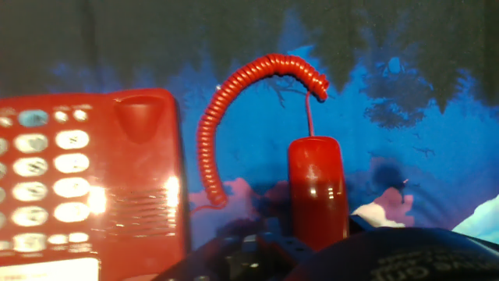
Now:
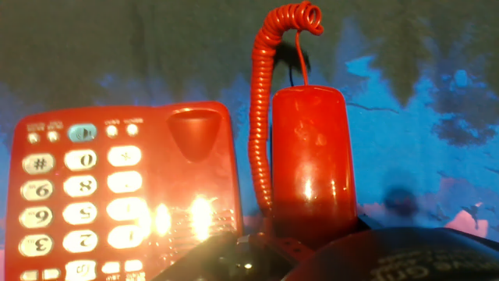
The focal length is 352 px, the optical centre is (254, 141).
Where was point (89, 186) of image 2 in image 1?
[38, 167]
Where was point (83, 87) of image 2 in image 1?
[35, 73]
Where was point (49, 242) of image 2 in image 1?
[1, 217]
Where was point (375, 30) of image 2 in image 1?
[314, 20]
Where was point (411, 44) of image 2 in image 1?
[347, 33]
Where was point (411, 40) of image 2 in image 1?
[347, 30]
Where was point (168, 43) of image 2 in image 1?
[115, 31]
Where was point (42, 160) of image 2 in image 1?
out of view
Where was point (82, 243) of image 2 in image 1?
[31, 218]
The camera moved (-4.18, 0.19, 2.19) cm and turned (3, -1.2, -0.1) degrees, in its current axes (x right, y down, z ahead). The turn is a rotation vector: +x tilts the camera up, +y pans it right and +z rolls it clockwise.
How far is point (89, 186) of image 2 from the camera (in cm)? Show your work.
Same point in image 1: (38, 167)
Lens distortion: small
Corrected for the turn = (38, 167) rotated by (-3, 1.2, 0.1) degrees = (47, 185)
Parallax in x = 47 - 89 = -42 px
Pixels from centre = 47 - 254 = -207 px
Depth = (focal length * move right - pixels from centre * move ahead) / parallax = (352 * (-4.18) - (-207) * 2.19) / (-42) = (-1471.36 - (-453.33)) / (-42) = -1018.03 / (-42) = 24.2 cm
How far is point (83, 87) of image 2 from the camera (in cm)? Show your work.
Same point in image 1: (35, 73)
Lens distortion: small
Corrected for the turn = (35, 73) rotated by (-3, 1.2, 0.1) degrees = (47, 92)
Parallax in x = 47 - 83 = -36 px
Pixels from centre = 47 - 254 = -207 px
Depth = (focal length * move right - pixels from centre * move ahead) / parallax = (352 * (-4.18) - (-207) * 2.19) / (-36) = (-1471.36 - (-453.33)) / (-36) = -1018.03 / (-36) = 28.3 cm
